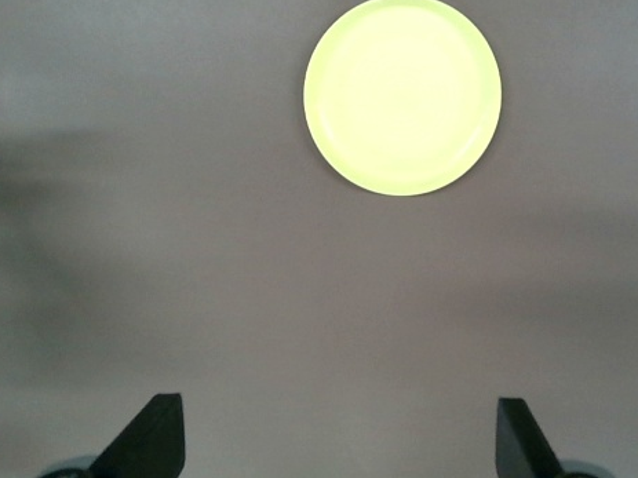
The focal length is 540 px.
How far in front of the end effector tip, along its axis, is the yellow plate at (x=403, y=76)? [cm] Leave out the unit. 36.0
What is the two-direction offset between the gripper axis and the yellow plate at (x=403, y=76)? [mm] right 35, up 152
